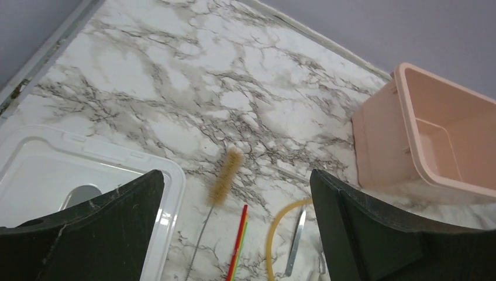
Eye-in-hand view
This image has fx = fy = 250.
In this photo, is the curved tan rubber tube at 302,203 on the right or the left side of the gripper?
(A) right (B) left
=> (A) right
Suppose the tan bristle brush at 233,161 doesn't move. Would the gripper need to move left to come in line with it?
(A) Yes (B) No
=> (A) Yes
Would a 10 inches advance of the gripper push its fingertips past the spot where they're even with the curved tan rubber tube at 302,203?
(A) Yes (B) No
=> (A) Yes
